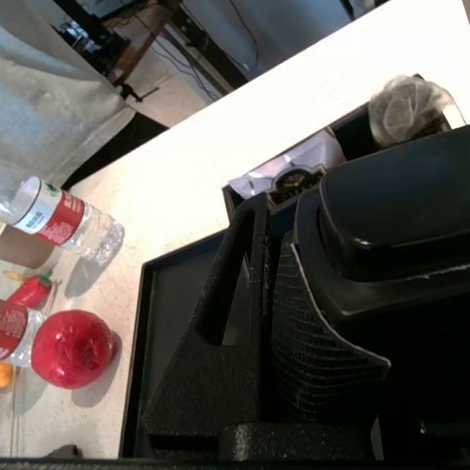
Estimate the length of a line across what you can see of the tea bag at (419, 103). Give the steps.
Actual span ≈ 5.2 cm
Edge pixels: (368, 118), (450, 95)
Span in the image = sqrt((450 - 368)^2 + (118 - 95)^2) = 85 px
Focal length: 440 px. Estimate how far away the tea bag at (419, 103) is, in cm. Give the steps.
Depth = focal length * actual span / span in the image = 440 * 5.2 / 85 = 26.9 cm
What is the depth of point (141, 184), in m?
0.595
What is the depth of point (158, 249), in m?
0.510
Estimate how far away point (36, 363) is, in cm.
43.2
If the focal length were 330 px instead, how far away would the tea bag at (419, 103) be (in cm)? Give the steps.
Depth = focal length * actual span / span in the image = 330 * 5.2 / 85 = 20.2 cm
